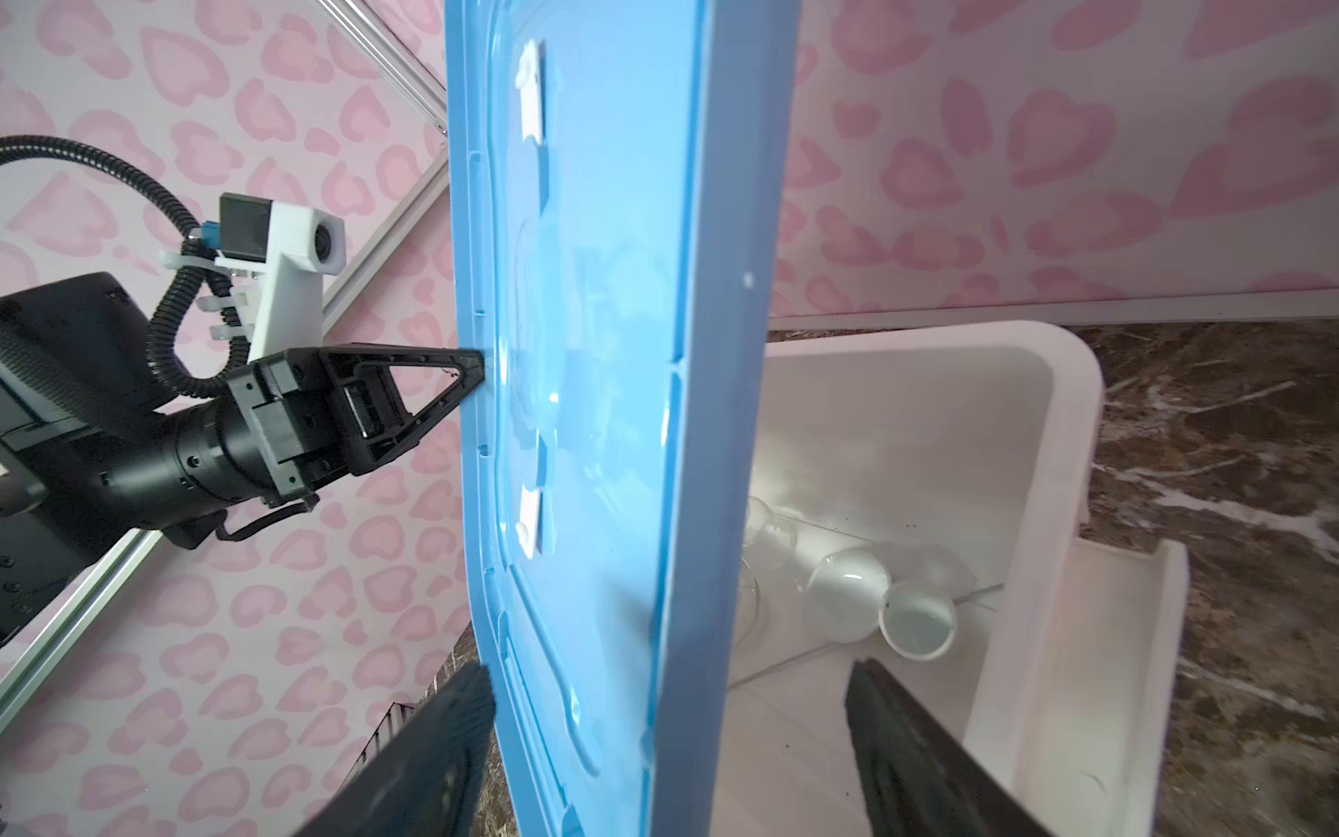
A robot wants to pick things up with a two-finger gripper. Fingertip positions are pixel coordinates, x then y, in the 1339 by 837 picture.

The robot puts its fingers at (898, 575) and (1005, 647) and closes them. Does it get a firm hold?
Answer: No

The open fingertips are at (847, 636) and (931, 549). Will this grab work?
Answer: No

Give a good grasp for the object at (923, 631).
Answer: [[893, 669], [967, 594]]

